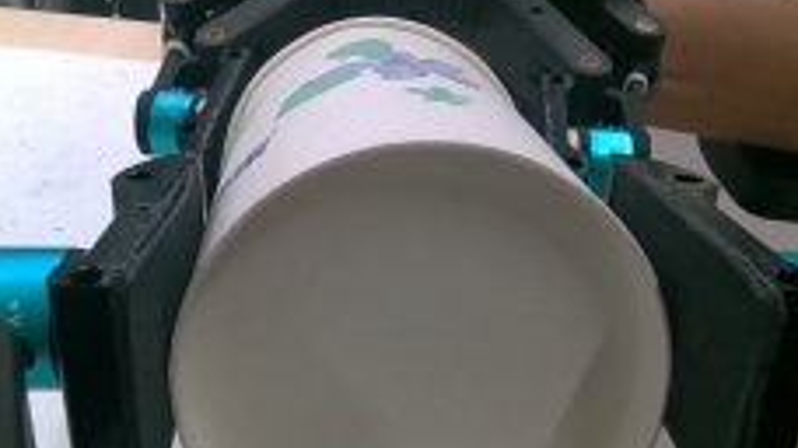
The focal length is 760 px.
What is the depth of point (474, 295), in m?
0.08
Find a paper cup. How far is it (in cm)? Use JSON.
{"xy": [421, 344], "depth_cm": 8.3}
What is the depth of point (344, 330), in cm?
8.2
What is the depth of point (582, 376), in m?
0.08
